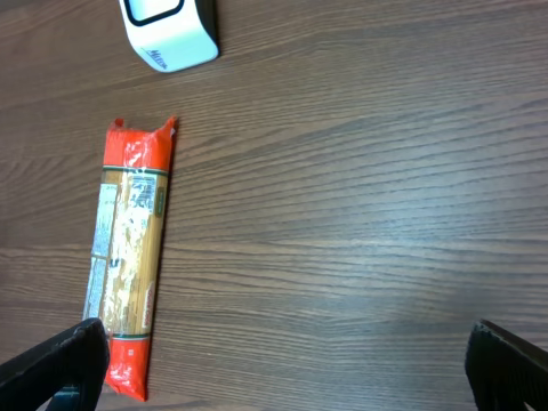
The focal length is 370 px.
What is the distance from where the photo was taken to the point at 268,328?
0.373m

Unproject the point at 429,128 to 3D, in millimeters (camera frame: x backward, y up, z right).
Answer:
(-341, 72, 146)

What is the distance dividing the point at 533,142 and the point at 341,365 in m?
0.261

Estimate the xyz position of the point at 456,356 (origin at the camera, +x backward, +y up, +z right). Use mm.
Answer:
(-310, -129, 156)

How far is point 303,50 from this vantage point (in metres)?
0.399

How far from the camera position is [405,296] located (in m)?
0.331

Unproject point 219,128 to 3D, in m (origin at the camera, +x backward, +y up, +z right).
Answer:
(-0.424, 0.088, -0.061)

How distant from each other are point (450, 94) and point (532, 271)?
0.559 ft

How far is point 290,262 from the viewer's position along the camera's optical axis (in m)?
0.374

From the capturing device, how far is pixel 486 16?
0.335m

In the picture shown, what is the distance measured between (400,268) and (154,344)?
0.281 metres

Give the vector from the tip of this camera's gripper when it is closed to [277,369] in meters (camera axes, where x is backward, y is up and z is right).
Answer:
(-0.269, -0.127, 0.001)

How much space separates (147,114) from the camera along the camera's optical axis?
465mm

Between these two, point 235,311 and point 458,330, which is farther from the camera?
point 235,311

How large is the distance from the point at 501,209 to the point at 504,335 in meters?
0.274

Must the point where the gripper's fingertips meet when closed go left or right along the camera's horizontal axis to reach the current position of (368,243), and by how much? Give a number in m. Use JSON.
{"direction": "right", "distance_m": 0.086}

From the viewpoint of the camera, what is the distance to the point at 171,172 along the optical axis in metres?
0.440

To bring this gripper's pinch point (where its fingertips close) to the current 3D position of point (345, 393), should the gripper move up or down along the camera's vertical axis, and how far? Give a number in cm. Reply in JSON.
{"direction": "down", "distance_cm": 13.9}

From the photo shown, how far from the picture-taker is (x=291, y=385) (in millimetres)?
358

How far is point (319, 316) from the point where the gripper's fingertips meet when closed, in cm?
27.4

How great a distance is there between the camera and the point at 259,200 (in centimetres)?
39.5

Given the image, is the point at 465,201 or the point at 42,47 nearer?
the point at 465,201

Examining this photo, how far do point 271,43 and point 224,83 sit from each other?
7.0cm

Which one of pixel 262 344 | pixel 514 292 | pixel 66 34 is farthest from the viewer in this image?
pixel 66 34

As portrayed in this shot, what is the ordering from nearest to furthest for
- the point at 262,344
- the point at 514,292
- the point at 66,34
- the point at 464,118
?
the point at 514,292, the point at 464,118, the point at 262,344, the point at 66,34

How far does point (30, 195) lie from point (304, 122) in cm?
40.2
